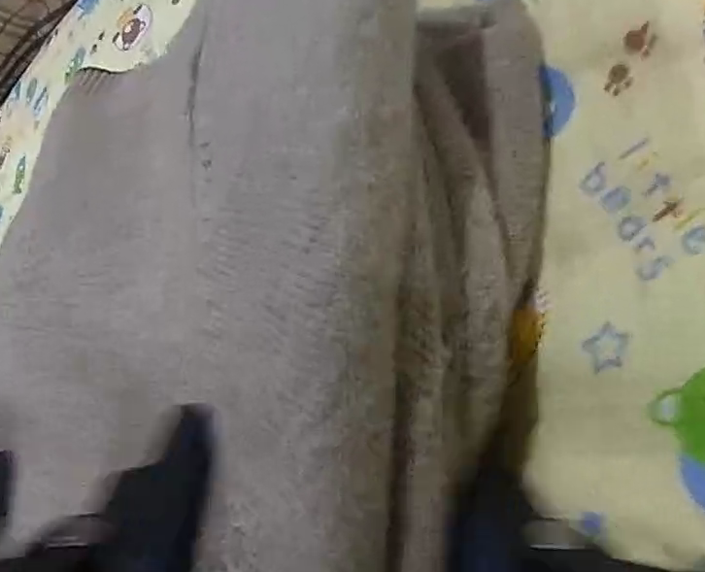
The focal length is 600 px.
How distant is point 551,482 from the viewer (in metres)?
0.098

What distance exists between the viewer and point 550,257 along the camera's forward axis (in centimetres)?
11.5

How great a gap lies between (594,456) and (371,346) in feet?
0.146

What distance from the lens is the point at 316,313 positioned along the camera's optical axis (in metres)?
0.089

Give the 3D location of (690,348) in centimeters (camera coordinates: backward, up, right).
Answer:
(-8.8, -1.1, 5.7)

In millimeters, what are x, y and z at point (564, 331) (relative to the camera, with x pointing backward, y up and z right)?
(-107, -9, 40)

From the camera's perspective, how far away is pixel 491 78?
12.3cm

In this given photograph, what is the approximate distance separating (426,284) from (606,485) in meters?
0.046

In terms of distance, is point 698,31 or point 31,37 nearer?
point 698,31

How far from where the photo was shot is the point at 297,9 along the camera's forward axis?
114 millimetres

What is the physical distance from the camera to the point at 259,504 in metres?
0.085

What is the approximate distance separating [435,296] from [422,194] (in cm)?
1.8

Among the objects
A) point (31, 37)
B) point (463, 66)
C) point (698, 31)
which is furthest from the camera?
point (31, 37)

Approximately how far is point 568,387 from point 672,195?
40 millimetres

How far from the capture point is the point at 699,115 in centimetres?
9.8

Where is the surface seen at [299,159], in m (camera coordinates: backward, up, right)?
(-0.100, 0.021, -0.009)

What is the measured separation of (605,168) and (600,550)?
72 millimetres

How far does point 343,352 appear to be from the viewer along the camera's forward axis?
8.7 cm

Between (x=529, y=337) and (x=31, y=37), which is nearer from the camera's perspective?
(x=529, y=337)

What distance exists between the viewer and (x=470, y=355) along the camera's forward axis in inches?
4.08

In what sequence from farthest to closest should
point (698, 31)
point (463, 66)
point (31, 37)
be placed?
1. point (31, 37)
2. point (463, 66)
3. point (698, 31)

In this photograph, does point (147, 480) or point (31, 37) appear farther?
point (31, 37)

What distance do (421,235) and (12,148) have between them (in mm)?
413
